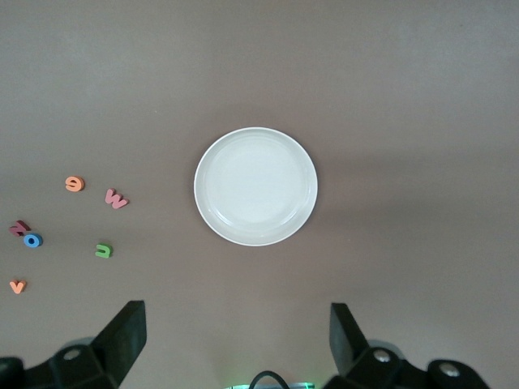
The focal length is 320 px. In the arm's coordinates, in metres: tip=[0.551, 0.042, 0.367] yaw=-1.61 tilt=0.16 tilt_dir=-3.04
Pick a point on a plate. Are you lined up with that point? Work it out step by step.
Plate: pixel (255, 177)
Where the gripper would land: (247, 172)
Gap right in the picture ~ 0.011 m
Gap up in the picture ~ -0.010 m
Picture right, in the arm's axes = (cos(yaw), sin(yaw)) = (cos(-1.61), sin(-1.61)) = (-0.039, -0.999)
Picture up, in the arm's axes = (-sin(yaw), cos(yaw)) = (0.999, -0.039)
Move = gap right * picture right + gap up * picture up = 0.011 * (-0.039, -0.999) + (-0.010) * (0.999, -0.039) = (-0.010, -0.011) m
New position = tip + move = (0.551, 0.042) + (-0.010, -0.011) = (0.541, 0.031) m
Length of the move = sqrt((-0.010)**2 + (-0.011)**2) = 0.015 m
Lined up (within 0.02 m)? 0.015 < 0.02, so yes
